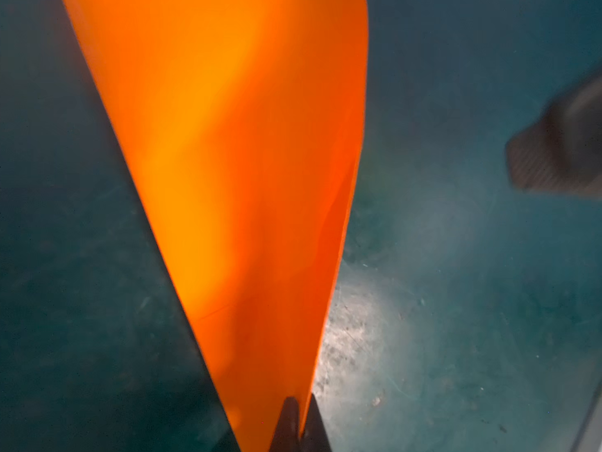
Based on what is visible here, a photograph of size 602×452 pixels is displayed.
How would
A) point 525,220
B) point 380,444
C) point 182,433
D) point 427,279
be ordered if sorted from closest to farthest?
point 182,433 → point 380,444 → point 427,279 → point 525,220

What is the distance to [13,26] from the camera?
87 millimetres

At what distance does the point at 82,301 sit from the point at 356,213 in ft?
0.340

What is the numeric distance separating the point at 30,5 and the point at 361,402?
17.5 cm

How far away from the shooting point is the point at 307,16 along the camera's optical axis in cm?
12.7

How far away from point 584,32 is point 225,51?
28.4cm

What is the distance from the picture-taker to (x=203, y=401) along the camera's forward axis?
9.1 centimetres

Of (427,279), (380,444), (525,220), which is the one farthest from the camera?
(525,220)

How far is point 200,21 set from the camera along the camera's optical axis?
0.108 m

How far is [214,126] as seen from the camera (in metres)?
0.104

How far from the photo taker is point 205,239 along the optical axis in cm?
9.7

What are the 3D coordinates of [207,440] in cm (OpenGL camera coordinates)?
(-3.2, -6.8, -8.9)

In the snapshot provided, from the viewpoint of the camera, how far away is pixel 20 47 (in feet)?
0.285

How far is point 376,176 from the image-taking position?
130mm

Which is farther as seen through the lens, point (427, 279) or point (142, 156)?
point (427, 279)

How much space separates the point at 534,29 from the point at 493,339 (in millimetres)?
198

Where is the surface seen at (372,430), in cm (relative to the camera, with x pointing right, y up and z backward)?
(3.0, -8.0, -11.2)

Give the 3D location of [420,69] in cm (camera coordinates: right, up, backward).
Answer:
(6.3, 7.7, -15.0)

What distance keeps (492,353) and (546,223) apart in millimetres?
89

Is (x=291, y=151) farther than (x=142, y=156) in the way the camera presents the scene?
Yes

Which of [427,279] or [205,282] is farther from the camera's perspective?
[427,279]

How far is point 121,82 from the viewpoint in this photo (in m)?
0.095

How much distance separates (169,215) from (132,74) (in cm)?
4.7
